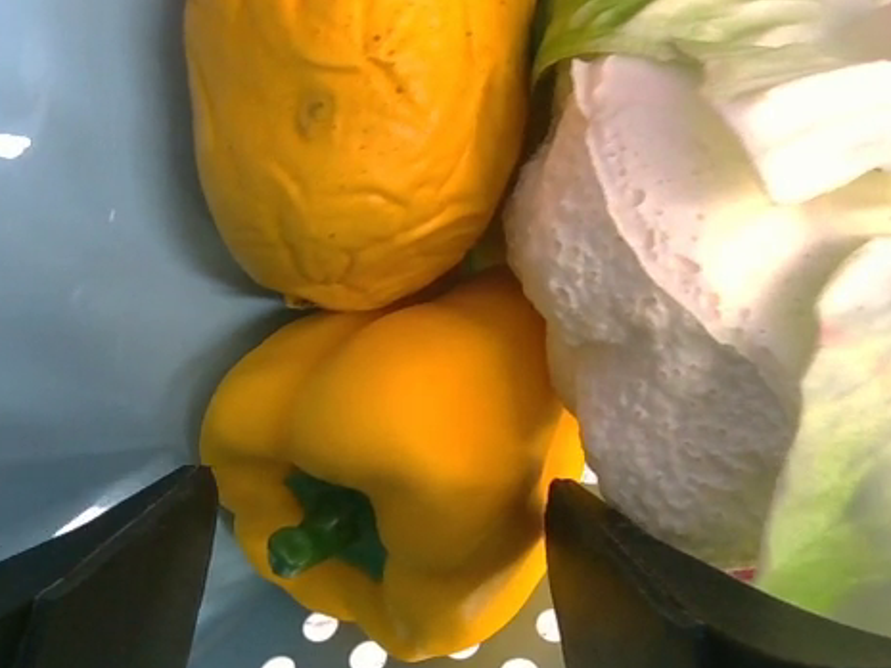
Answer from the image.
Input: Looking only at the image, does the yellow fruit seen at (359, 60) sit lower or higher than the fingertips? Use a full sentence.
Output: In the image, the yellow fruit seen at (359, 60) appears higher than the fingertips.
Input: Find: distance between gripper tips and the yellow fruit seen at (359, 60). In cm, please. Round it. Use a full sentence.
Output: From the end effector fingertips to the yellow fruit seen at (359, 60) it is 8 cm.
